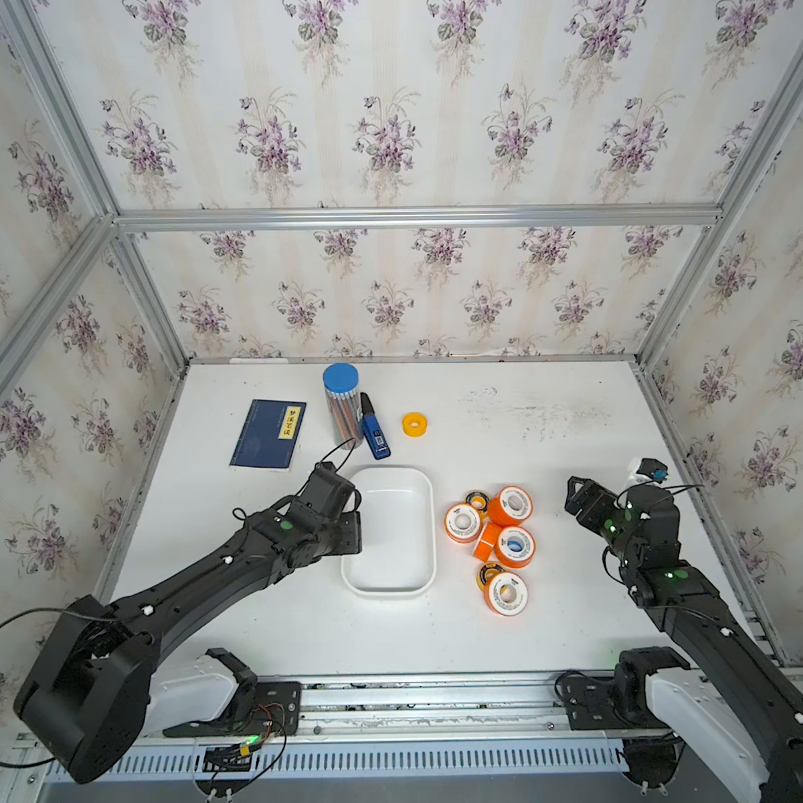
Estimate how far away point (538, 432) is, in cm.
109.6
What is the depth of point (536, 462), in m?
1.087
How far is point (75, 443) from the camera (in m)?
0.891
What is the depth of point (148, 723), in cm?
49.7
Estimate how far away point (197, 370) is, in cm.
124.8
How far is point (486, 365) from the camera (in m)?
1.244
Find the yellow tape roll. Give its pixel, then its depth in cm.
(414, 425), 110.0 cm
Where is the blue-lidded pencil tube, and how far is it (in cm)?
(342, 380), 93.6 cm
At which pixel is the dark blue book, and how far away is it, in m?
(272, 428), 1.087 m
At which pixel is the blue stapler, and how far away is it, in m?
(377, 441), 1.030 m
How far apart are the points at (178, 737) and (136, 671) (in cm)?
43.3
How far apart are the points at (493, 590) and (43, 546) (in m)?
0.744
